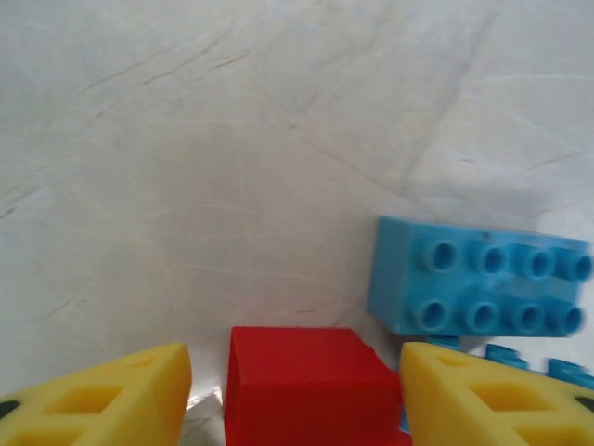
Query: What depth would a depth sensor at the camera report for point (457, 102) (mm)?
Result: 116 millimetres.
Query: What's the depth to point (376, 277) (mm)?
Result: 113 millimetres.
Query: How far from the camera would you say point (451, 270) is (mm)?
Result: 100 millimetres.
